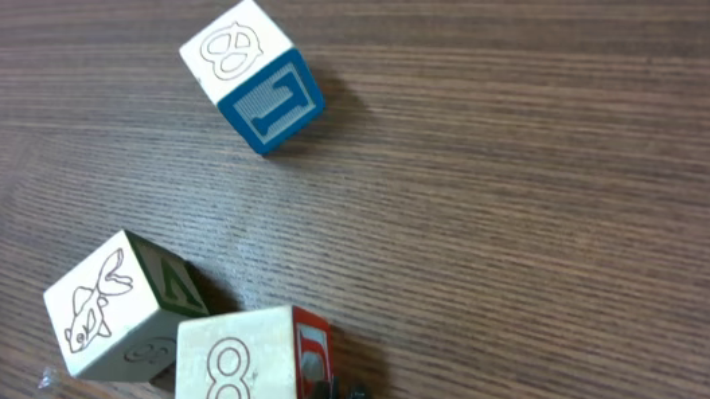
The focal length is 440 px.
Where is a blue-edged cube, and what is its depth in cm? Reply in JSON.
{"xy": [241, 55], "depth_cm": 12.9}
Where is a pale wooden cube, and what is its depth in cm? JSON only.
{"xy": [124, 297], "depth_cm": 11.4}
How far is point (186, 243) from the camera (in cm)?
15.1
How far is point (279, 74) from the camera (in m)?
0.131
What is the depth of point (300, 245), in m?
0.138
